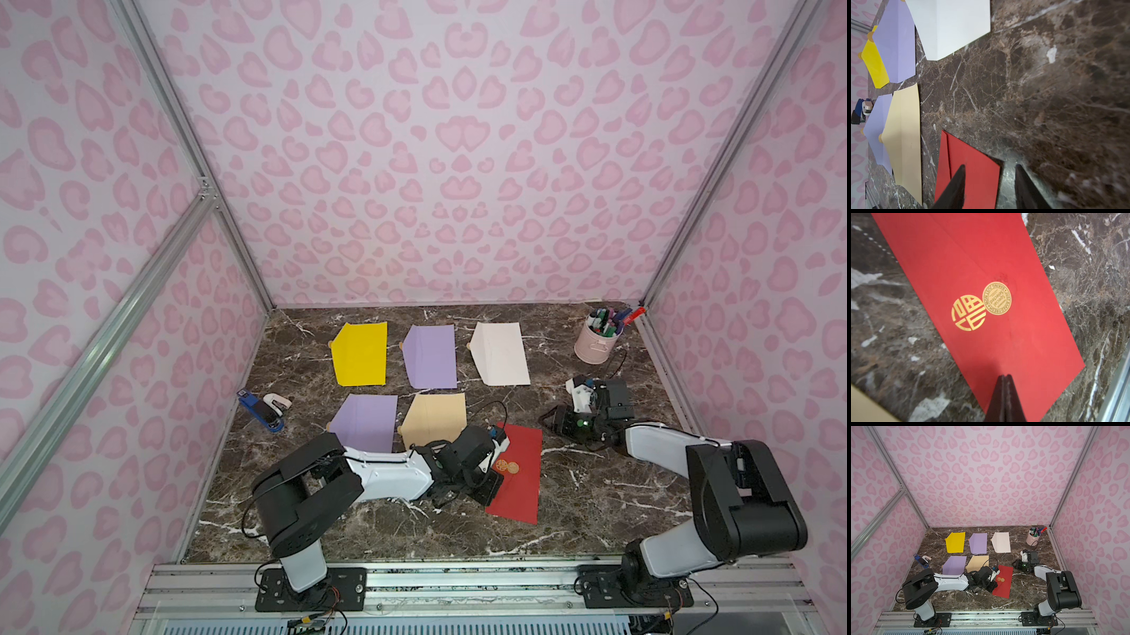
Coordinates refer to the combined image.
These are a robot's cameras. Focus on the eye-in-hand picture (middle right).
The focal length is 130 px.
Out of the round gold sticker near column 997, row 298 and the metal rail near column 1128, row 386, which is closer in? The round gold sticker.
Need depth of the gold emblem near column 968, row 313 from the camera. 10.1 cm.
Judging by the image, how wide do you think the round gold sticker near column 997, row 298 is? 2.5 cm.
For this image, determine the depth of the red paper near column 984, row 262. 10.9 cm.
